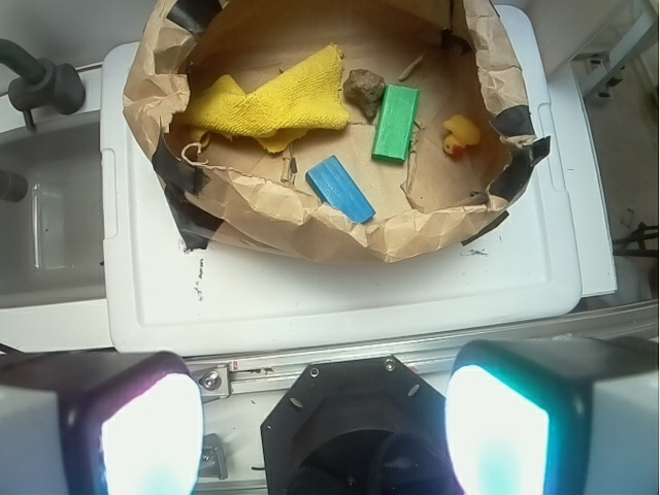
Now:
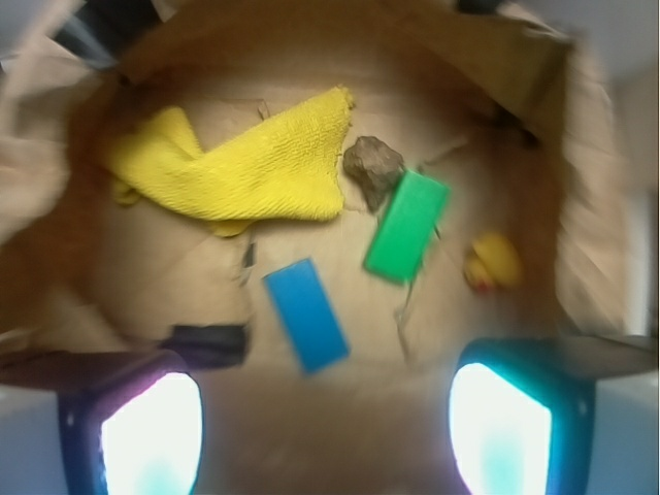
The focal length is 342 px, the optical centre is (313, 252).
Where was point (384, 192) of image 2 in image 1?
[375, 103]
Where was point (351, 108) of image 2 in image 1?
[341, 57]
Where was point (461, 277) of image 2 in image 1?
[442, 153]
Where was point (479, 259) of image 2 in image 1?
[451, 133]
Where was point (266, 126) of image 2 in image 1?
[290, 71]
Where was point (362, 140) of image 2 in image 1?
[353, 72]
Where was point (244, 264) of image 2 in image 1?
[290, 171]
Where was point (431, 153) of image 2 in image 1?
[401, 73]
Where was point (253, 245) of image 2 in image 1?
[293, 159]
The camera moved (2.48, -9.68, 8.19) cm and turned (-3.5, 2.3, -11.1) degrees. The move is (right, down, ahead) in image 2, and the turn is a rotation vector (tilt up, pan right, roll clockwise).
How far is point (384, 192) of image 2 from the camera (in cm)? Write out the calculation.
In image 1: (375, 103)
Lens distortion: small
With the camera's turn undone = (375, 103) rotated by (3.5, -2.3, 11.1) degrees = (393, 93)
Shift in y = 93 - 192 = -99 px
Pixels from centre = 93 - 252 = -159 px
Depth = (focal length * move down - pixels from centre * move ahead) / shift = (342 * (-9.68) - (-159) * 8.19) / (-99) = (-3310.56 - (-1302.21)) / (-99) = -2008.35 / (-99) = 20.3 cm
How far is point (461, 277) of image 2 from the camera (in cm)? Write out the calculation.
In image 1: (442, 153)
Lens distortion: small
With the camera's turn undone = (442, 153) rotated by (3.5, -2.3, 11.1) degrees = (447, 157)
Shift in y = 157 - 277 = -120 px
Pixels from centre = 157 - 252 = -95 px
Depth = (focal length * move down - pixels from centre * move ahead) / shift = (342 * (-9.68) - (-95) * 8.19) / (-120) = (-3310.56 - (-778.05)) / (-120) = -2532.51 / (-120) = 21.1 cm
